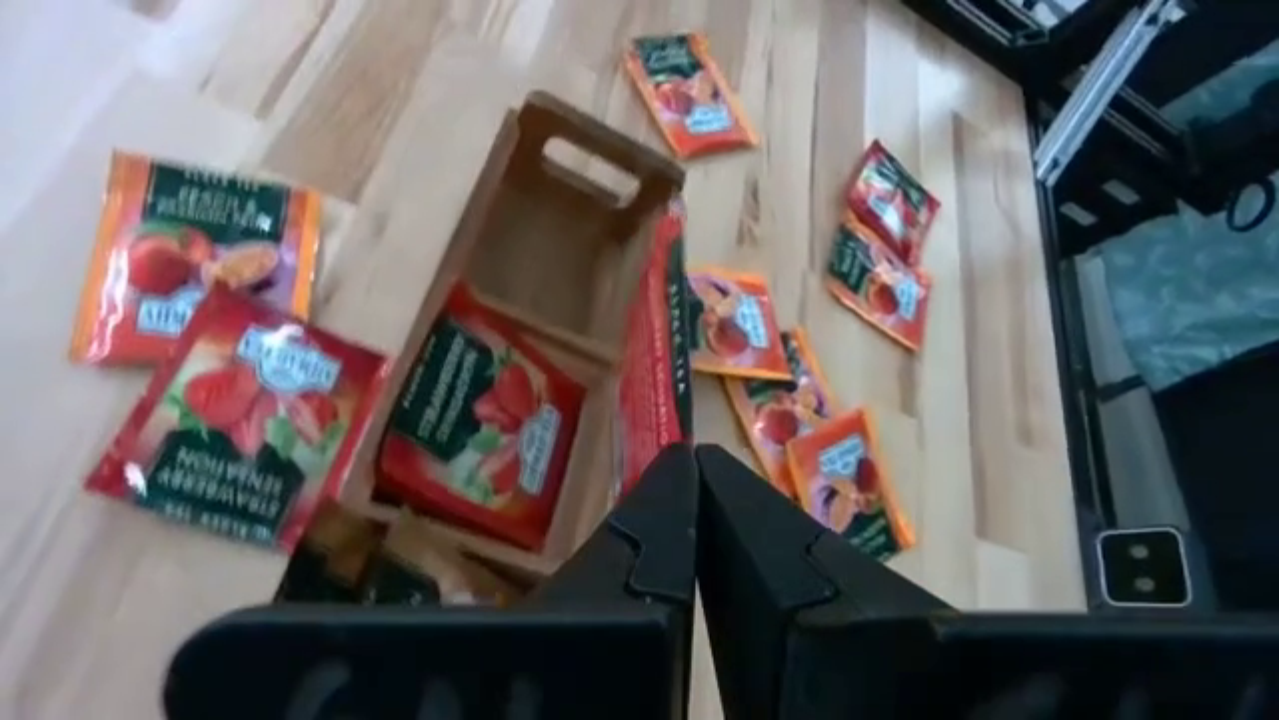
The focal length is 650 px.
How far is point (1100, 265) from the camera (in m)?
2.512
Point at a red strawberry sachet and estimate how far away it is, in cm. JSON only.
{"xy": [232, 447], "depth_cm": 20.8}
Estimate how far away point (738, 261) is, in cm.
34.9
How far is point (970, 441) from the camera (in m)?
0.387
